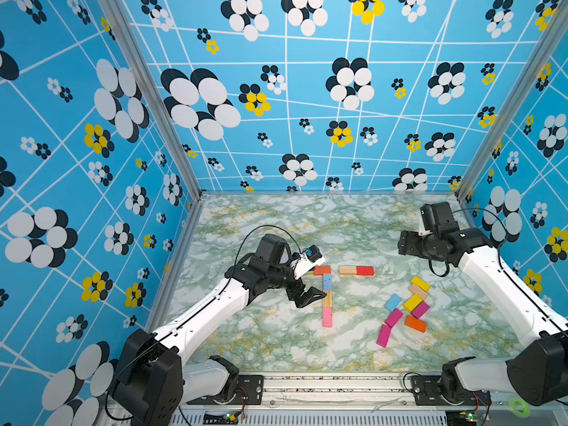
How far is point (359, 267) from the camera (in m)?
0.994
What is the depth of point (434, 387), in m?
0.747
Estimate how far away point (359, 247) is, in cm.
105.5
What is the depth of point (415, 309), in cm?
88.6
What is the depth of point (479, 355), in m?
0.800
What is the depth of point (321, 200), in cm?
120.8
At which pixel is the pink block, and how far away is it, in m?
(327, 312), 0.885 m
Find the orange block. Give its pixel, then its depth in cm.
(410, 321), 87.9 cm
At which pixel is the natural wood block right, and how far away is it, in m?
(420, 292), 0.920 m
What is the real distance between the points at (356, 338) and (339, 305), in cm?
11.3
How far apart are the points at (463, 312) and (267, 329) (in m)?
0.628
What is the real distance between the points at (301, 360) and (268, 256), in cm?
37.7
